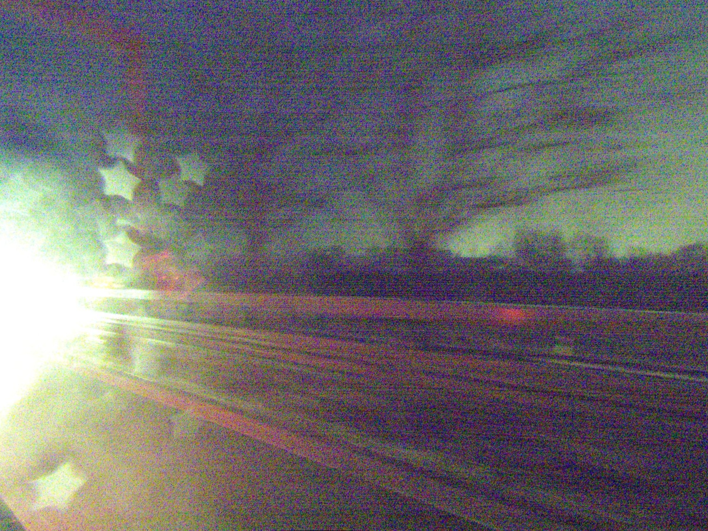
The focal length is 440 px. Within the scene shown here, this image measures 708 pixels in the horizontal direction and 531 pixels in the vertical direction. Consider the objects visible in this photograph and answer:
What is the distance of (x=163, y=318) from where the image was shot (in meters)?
7.15

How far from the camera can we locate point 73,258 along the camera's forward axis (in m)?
21.4

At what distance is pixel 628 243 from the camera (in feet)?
41.4

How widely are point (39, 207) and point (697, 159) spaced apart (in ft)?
80.9

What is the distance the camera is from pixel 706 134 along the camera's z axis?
26.8 feet

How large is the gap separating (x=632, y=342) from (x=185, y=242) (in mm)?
21137

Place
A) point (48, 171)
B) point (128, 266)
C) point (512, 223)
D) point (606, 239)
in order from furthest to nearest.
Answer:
point (48, 171) > point (512, 223) > point (606, 239) > point (128, 266)

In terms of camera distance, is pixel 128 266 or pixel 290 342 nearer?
pixel 128 266

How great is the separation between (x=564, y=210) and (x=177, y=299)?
34.1ft

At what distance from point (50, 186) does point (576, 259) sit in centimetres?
2185

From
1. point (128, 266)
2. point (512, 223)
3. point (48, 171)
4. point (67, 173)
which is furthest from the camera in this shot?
point (67, 173)

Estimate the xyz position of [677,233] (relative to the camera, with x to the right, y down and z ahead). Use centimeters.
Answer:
(732, -70, 1058)

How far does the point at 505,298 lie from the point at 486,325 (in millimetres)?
279

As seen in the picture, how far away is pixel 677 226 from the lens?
10.7 m

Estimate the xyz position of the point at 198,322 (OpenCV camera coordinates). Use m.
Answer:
(-9.43, 3.38, 26.18)

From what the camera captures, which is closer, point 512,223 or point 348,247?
point 348,247

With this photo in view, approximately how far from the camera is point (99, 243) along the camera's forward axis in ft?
71.4

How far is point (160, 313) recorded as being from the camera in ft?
23.4

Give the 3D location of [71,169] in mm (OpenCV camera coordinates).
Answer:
(-15123, -4964, 22591)

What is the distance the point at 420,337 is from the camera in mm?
10137

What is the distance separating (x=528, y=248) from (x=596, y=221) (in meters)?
1.91

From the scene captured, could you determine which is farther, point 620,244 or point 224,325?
point 224,325

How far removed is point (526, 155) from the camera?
7518mm
